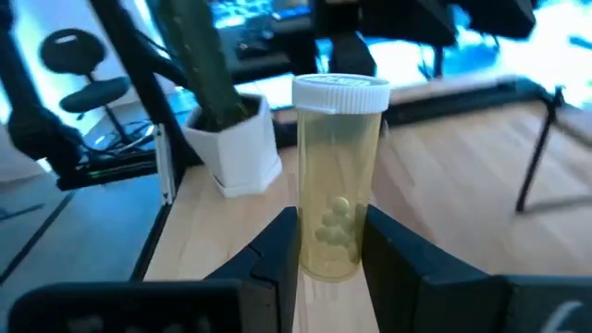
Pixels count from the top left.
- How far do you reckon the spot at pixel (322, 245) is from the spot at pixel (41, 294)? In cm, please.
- It comes to 7.2 centimetres.
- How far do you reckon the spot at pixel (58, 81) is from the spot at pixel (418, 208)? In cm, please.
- It comes to 312.9 centimetres.
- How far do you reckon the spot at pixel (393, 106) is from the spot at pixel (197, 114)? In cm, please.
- It comes to 40.5 centimetres.
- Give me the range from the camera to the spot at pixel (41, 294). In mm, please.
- Roughly 34 millimetres from the viewpoint.
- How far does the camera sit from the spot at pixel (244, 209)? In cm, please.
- The camera is 49.7 centimetres from the spot at pixel (244, 209).
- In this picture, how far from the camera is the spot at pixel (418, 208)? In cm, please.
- Roughly 43.3 centimetres.
